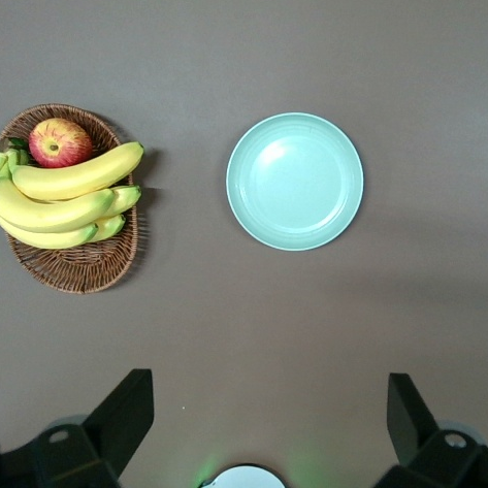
Q1. Is the plate @ (294, 170) broader than 5 in? Write 1 for yes and 0 for no.
A1. 1

Q2. Horizontally in the photo, is the path from the wicker basket @ (88, 268) to the plate @ (294, 170) to the right or to the left?
A2. right

Q3. To put the wicker basket @ (88, 268) at the plate @ (294, 170), which way in the frame must it move? Answer with up or down.
A3. up

